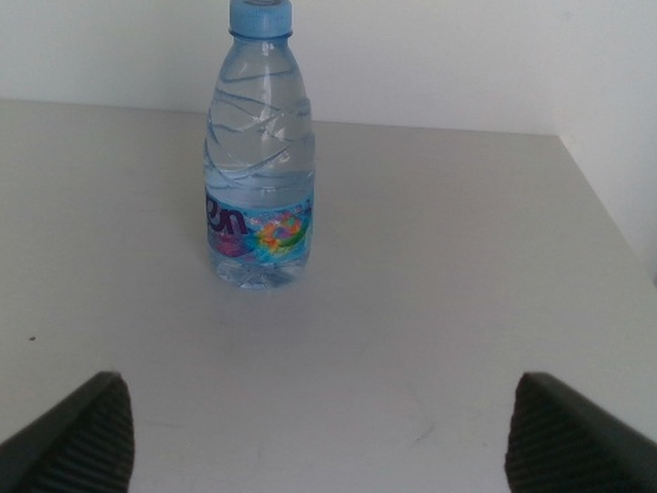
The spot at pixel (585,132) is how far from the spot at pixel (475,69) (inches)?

Roughly 5.2 in.

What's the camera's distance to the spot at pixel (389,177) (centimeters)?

About 54.4 cm from the camera.

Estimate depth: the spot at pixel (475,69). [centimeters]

Roughly 60.5 cm from the viewpoint.

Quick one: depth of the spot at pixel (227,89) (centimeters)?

33.2 cm, roughly.

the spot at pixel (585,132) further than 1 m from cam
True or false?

False.

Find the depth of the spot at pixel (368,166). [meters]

It's about 0.561 m away.

